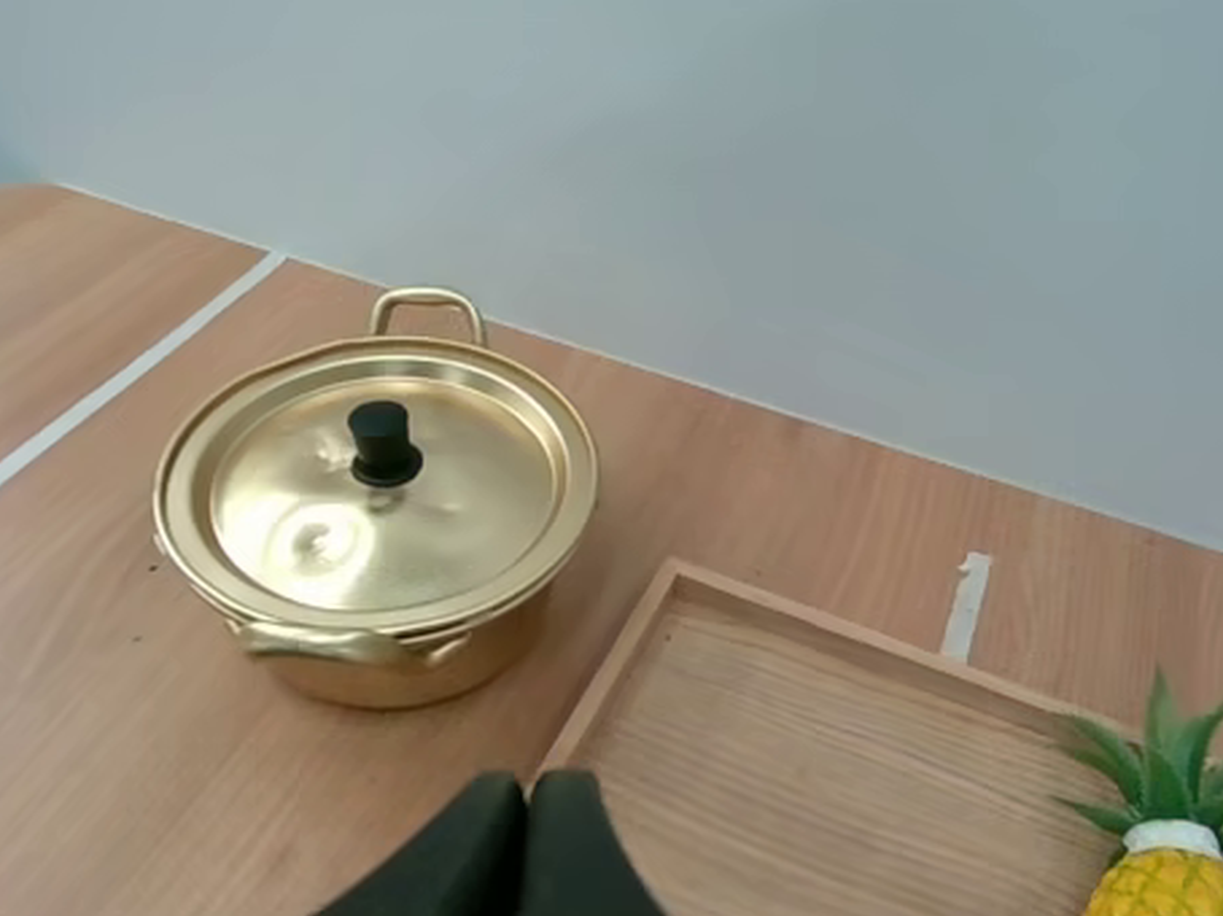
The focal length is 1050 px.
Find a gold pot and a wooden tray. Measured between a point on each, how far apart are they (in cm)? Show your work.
Gold pot: at (378, 502), depth ≈ 40.0 cm
Wooden tray: at (825, 793), depth ≈ 40.2 cm
Gap in the image plane ≈ 20.4 cm
Depth gap = 40.2 − 40.0 = 0.2 cm
Straight-line distance = √(gap in the image plane² + depth gap²) = √(20.4² + 0.2²) = 20.4 cm
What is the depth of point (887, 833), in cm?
39.2
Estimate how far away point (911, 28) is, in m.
0.419
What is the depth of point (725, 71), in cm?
46.1
